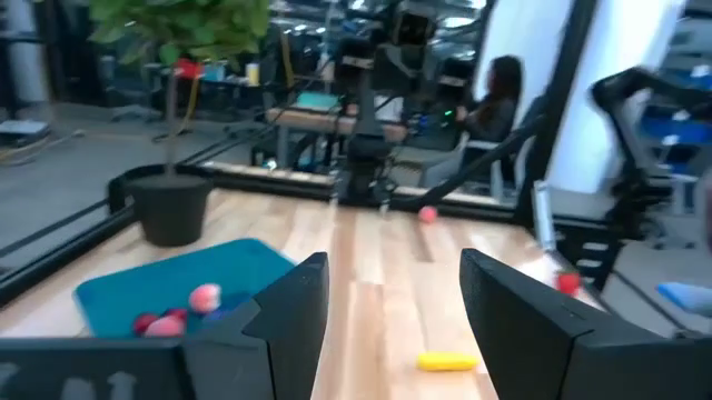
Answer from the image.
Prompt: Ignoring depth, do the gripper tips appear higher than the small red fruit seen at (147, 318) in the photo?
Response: Yes.

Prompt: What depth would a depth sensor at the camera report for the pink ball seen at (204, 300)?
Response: Approx. 0.389 metres.

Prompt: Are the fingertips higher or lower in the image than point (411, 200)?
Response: Lower.

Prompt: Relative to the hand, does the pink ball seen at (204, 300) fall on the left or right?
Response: Left.

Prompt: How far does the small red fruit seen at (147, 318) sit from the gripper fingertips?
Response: Approx. 0.349 metres.

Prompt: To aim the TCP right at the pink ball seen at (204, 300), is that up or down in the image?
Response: Down.

